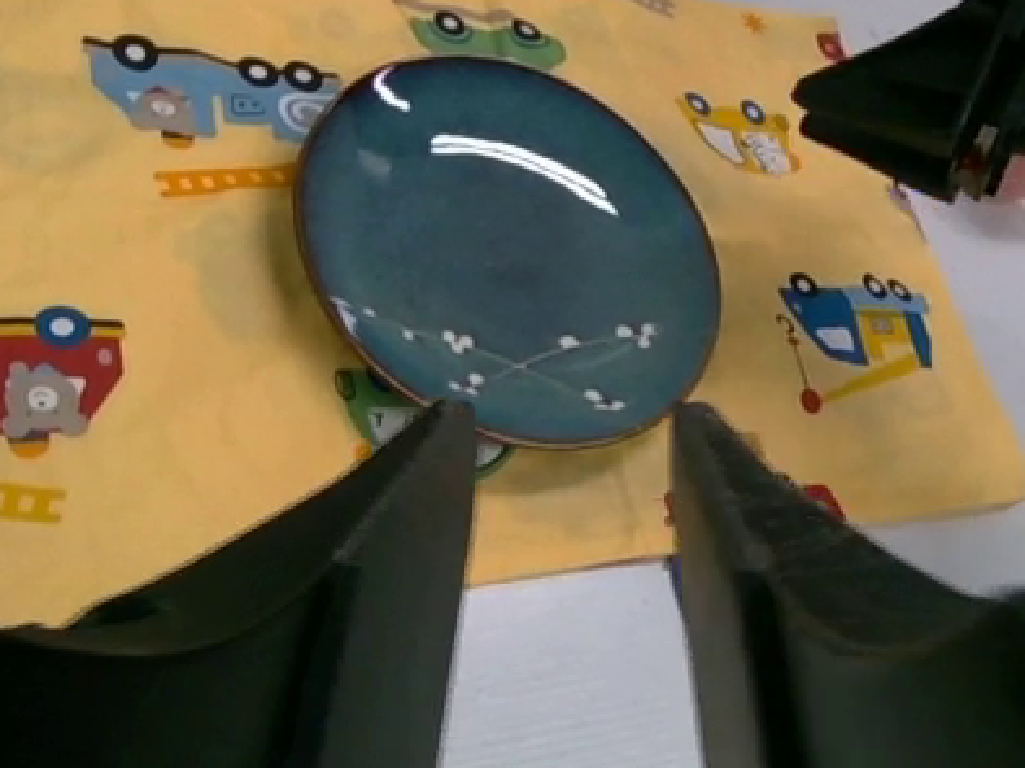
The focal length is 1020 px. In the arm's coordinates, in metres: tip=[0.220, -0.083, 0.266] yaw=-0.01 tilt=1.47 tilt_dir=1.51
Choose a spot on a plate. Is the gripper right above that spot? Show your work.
Plate: pixel (504, 247)
Spot straight below the gripper: (249, 726)
Error right in the image ≈ 0.079 m
Error up in the image ≈ 0.223 m
Image right, in the arm's axes = (cos(yaw), sin(yaw)) = (cos(-0.01), sin(-0.01)) = (1.000, -0.010)
Image up, in the arm's axes = (-sin(yaw), cos(yaw)) = (0.010, 1.000)
Move = error right × image right + error up × image up = 0.079 × (1.000, -0.010) + 0.223 × (0.010, 1.000) = (0.081, 0.222) m
New position = tip + move = (0.220, -0.083) + (0.081, 0.222) = (0.301, 0.139) m
Distance to move = √(0.081² + 0.222²) = 0.236 m
Lined up (within 0.02 m)? 0.236 ≥ 0.02, so no
